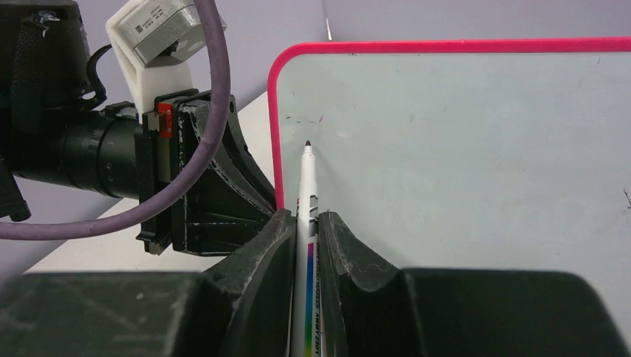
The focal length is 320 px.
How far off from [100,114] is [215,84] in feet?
0.430

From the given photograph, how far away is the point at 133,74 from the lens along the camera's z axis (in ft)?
0.576

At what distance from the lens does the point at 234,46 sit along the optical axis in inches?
22.07

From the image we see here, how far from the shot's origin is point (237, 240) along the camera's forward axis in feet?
0.716

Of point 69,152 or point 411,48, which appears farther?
point 69,152

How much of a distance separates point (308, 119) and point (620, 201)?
0.159 meters

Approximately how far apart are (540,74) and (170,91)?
0.195 metres

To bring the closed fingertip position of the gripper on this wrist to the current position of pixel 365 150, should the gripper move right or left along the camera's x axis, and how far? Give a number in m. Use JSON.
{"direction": "right", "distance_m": 0.033}

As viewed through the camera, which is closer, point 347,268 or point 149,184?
point 347,268

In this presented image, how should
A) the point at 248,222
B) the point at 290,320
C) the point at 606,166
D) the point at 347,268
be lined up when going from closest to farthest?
the point at 347,268
the point at 290,320
the point at 606,166
the point at 248,222

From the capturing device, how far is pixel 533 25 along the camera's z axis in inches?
15.38

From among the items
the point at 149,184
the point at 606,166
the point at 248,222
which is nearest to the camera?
the point at 606,166

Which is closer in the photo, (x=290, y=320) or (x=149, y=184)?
(x=290, y=320)

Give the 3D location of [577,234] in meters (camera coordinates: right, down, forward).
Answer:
(0.133, 0.029, 0.161)

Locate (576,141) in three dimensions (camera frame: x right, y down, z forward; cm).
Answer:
(12.1, -1.7, 14.7)

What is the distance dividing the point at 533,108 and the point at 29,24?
25.9cm

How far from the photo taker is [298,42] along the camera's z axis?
65.1cm

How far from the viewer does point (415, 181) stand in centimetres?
18.0

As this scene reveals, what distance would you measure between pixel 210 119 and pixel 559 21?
1.425 feet

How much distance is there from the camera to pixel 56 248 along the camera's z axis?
501 millimetres

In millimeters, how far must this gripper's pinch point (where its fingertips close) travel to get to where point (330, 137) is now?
59

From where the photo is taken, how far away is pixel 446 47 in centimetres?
15.1

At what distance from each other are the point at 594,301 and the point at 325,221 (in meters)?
0.096

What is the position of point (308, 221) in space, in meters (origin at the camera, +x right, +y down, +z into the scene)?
(-0.002, 0.018, 0.138)

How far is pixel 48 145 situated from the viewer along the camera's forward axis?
0.662 feet

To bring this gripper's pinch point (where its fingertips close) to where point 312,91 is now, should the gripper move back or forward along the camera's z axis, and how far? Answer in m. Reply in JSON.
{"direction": "forward", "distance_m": 0.032}

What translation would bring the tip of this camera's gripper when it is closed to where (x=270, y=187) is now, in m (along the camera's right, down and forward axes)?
(-0.027, -0.011, 0.082)
